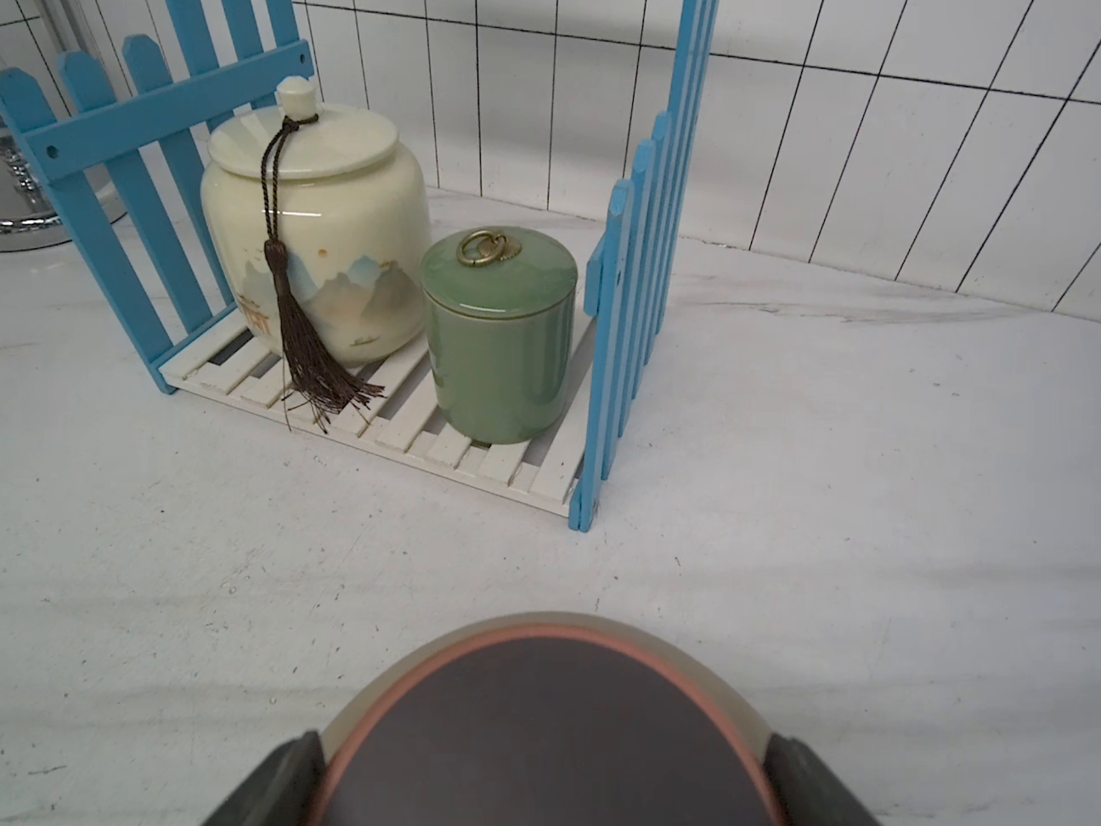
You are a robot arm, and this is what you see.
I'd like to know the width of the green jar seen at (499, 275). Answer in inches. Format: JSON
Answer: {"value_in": 2.9}
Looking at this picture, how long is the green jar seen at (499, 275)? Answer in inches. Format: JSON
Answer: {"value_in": 4.3}
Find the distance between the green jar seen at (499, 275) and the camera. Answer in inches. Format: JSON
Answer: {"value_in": 10.9}
